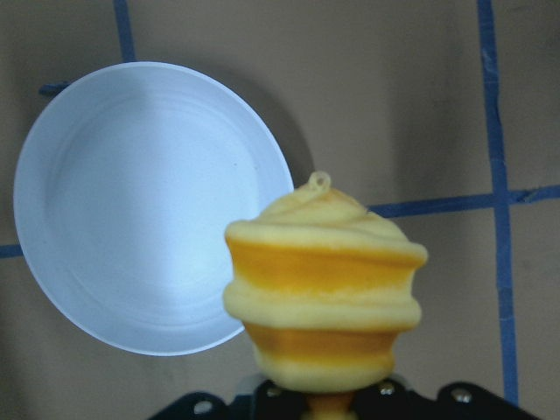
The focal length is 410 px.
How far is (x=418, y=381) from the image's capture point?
299mm

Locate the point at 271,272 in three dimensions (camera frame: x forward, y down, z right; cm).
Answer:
(10.6, 1.6, -0.3)

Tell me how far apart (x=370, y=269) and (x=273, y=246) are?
0.026 metres

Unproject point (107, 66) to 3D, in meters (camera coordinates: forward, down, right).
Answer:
(0.291, -0.103, -0.125)

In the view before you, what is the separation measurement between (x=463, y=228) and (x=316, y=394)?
0.214 m

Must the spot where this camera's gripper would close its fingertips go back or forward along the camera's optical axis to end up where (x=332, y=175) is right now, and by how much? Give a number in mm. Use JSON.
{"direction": "forward", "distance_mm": 125}

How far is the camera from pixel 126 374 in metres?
0.323

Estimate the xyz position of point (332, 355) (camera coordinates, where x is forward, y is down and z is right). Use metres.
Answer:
(0.103, 0.037, 0.013)

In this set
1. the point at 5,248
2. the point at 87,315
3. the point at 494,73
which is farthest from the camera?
the point at 5,248

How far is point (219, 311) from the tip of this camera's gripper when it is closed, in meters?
0.147

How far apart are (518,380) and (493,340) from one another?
3.5cm

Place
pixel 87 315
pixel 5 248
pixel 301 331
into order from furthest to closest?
pixel 5 248, pixel 87 315, pixel 301 331

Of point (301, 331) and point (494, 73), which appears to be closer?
point (301, 331)

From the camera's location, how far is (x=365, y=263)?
104 mm

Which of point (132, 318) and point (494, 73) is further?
point (132, 318)

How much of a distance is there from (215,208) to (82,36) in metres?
0.155

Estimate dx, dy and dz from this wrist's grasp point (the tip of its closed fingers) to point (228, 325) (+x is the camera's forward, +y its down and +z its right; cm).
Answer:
(12.4, 2.3, -4.9)

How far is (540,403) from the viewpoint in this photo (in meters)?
0.292

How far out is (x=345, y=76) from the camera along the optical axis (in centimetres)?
27.5

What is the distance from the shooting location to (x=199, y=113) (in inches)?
11.12

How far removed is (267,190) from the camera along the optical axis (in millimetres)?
282

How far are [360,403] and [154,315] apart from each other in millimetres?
225

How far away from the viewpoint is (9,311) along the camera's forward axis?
32.6cm

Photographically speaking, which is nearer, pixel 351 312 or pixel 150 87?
pixel 351 312

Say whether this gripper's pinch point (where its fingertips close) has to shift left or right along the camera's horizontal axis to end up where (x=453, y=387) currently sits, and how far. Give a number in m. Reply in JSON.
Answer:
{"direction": "right", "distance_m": 0.035}

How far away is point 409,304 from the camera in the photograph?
116 mm
